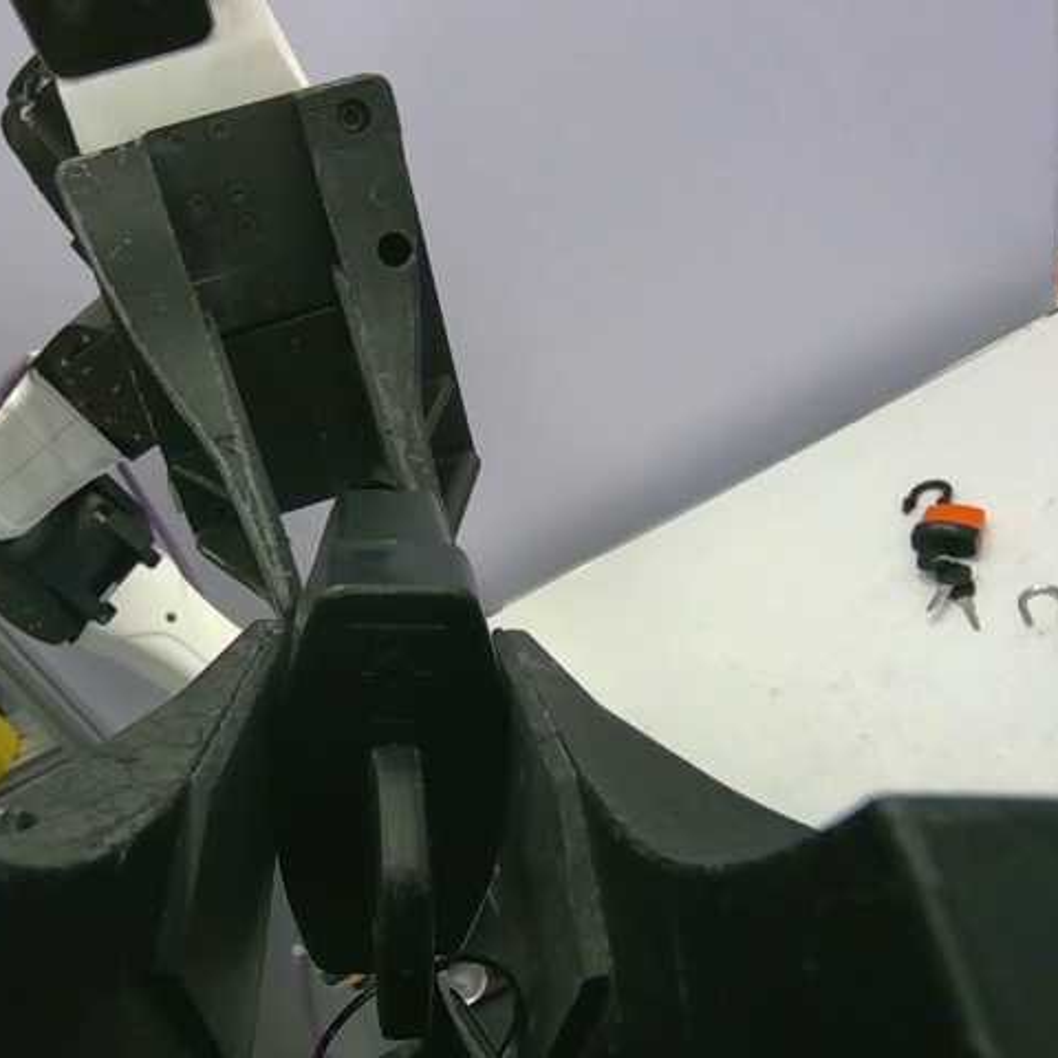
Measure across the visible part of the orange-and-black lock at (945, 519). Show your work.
Physical size ≈ 5.5 cm
Edges: (913, 529), (983, 509)
Apparent size = √((983 − 913)² + (529 − 509)²) = 73 px
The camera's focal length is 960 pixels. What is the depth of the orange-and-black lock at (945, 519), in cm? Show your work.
Distance from the camera = focal length × physical size / apparent size = 960 × 5.5 / 73 = 72.3 cm
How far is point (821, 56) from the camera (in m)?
0.76
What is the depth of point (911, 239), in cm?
86.3
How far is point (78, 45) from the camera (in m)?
0.22
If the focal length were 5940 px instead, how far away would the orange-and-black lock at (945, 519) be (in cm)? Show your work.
Distance from the camera = focal length × physical size / apparent size = 5940 × 5.5 / 73 = 447.5 cm
